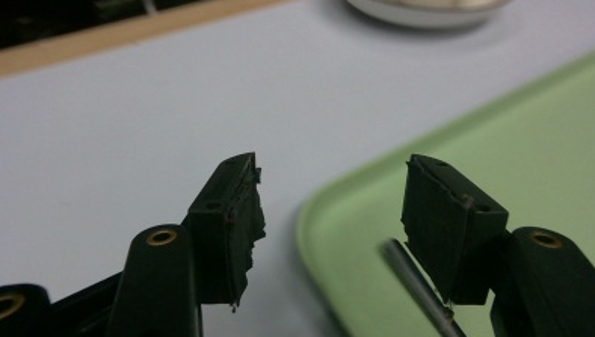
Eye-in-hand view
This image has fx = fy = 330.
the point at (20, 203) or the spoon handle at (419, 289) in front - the spoon handle at (419, 289)
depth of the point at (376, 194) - 18.3 centimetres
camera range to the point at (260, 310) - 14.7 centimetres
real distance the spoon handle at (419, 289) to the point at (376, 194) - 5.5 centimetres
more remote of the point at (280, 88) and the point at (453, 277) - the point at (280, 88)
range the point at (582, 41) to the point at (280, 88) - 28.0 centimetres
